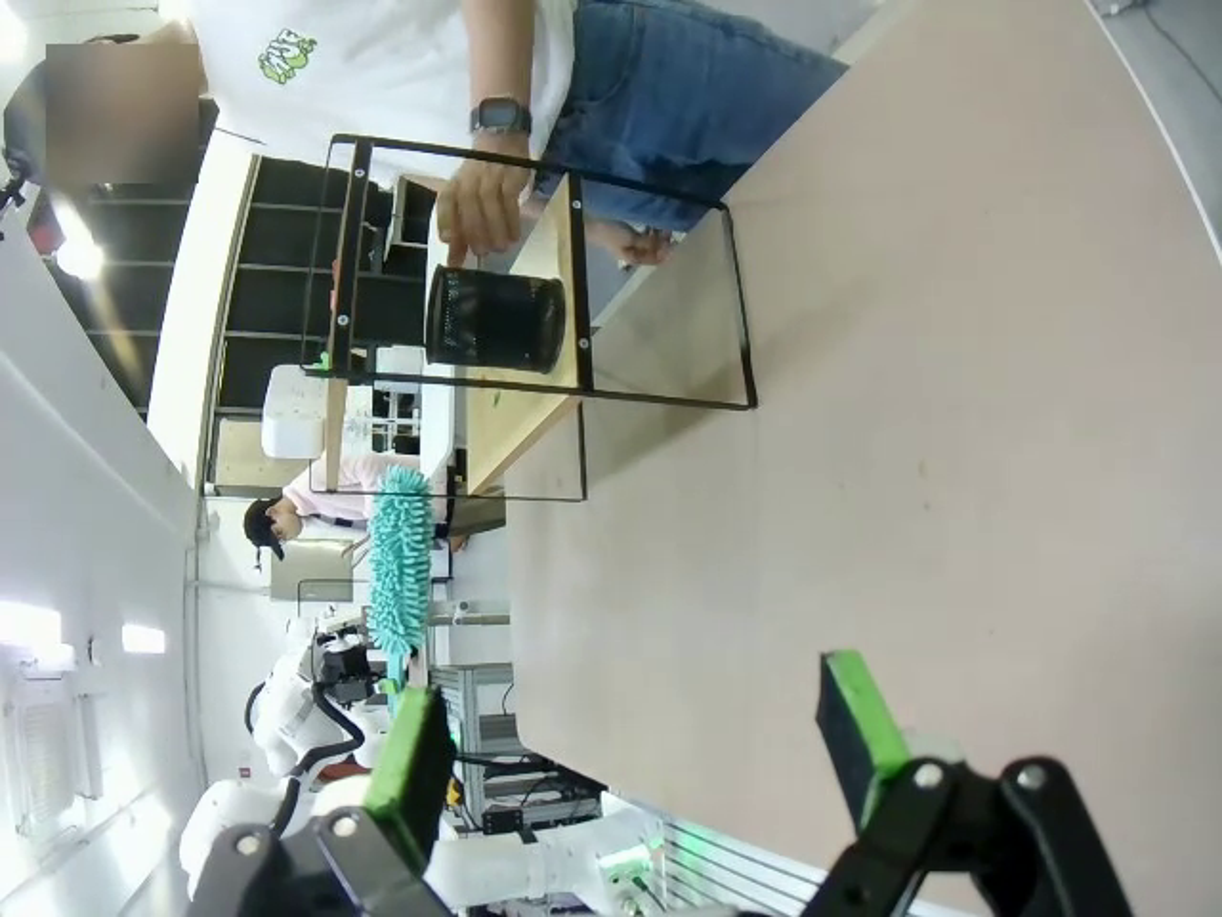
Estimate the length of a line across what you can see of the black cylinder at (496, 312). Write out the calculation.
Physical size: about 7.7 cm
Opposite edges: (491, 367), (501, 275)
Size in pixels = sqrt((501 - 491)^2 + (367 - 275)^2) = 93 px
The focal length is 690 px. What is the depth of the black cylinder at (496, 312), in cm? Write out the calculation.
Depth = focal length * physical size / size in pixels = 690 * 7.7 / 93 = 57.1 cm
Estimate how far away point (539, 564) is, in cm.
110.6
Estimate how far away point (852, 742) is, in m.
0.110
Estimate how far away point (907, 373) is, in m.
0.413
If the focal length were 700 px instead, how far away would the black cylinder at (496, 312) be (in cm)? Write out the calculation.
Depth = focal length * physical size / size in pixels = 700 * 7.7 / 93 = 58.0 cm
